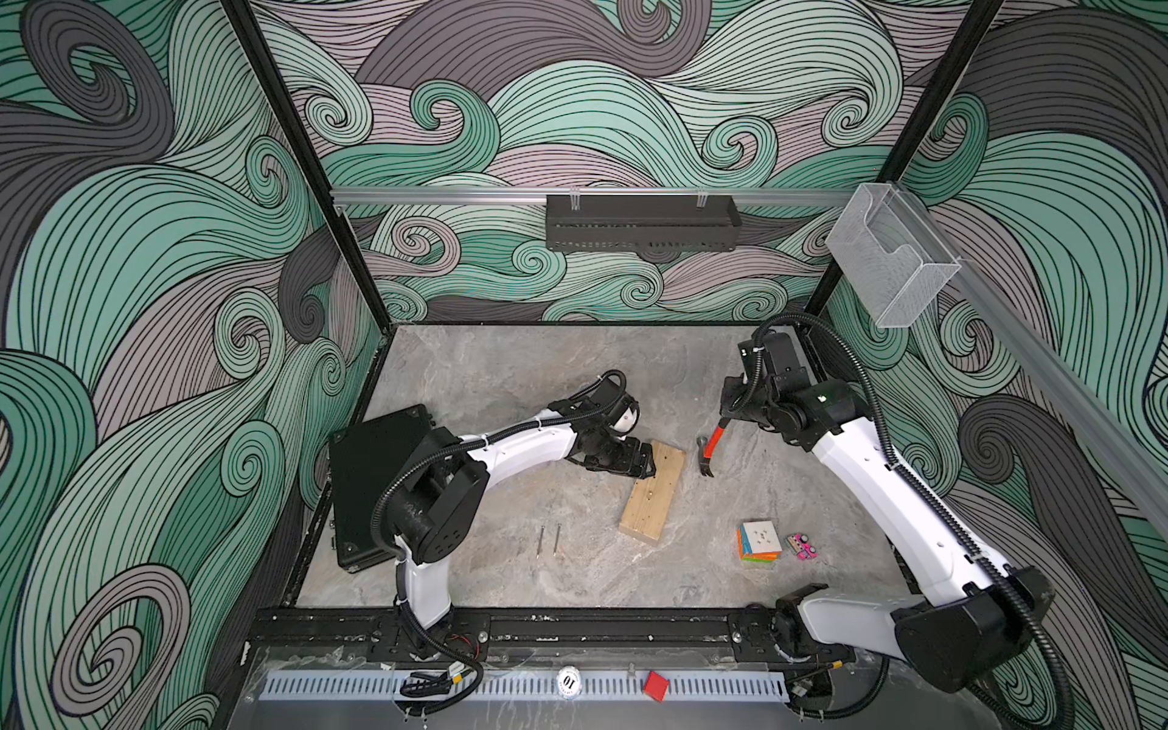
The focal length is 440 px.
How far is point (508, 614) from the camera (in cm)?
78.1
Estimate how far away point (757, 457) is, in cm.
97.4
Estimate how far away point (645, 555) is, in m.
0.843
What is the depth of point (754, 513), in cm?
89.0
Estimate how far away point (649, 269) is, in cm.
115.8
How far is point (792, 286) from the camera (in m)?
1.192
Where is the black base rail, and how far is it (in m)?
(732, 632), 0.749 m
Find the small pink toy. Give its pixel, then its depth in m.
(799, 542), 0.830 m
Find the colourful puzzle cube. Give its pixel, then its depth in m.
(757, 542), 0.803 m
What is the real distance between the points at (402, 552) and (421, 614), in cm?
13.2
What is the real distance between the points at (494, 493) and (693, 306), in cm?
73.4
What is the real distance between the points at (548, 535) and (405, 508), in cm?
43.1
